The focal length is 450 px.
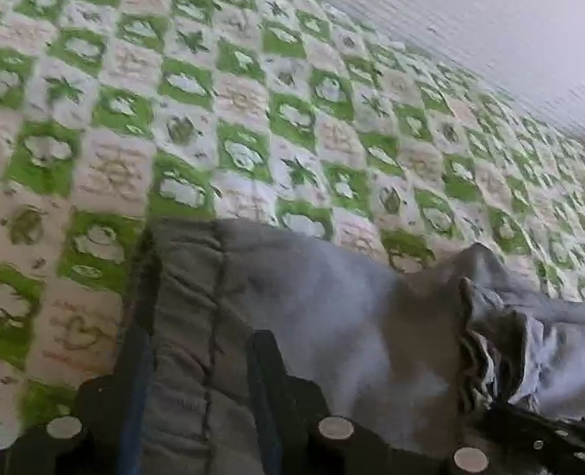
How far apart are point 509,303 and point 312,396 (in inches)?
9.29

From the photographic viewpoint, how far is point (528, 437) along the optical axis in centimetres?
19.9

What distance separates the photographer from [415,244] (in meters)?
0.301

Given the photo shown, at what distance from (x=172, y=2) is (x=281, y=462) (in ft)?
1.114

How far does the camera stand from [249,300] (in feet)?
0.591

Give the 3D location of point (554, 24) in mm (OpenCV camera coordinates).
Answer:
(368, -272, 483)

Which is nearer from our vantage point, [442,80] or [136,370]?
[136,370]

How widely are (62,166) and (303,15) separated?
283 millimetres

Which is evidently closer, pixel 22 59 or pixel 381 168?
pixel 22 59

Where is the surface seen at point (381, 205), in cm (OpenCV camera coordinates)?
(6.1, -2.1, 30.5)

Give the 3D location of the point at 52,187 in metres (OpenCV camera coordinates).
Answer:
(-0.117, -0.025, 0.197)

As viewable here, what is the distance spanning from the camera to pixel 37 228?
0.183 m

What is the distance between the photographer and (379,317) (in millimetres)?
238

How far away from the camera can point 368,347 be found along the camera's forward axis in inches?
8.78

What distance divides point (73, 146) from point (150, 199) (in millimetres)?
52

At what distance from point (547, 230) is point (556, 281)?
0.059 m

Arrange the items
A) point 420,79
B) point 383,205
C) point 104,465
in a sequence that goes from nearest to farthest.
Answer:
point 104,465
point 383,205
point 420,79

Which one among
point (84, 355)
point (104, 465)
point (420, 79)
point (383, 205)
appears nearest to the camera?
point (104, 465)

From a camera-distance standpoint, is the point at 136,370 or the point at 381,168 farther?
the point at 381,168

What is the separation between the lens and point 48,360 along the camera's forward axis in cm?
15.6

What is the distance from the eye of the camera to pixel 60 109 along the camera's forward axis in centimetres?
21.9

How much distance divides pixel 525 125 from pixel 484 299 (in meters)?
0.334

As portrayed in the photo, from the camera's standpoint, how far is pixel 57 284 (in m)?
0.175
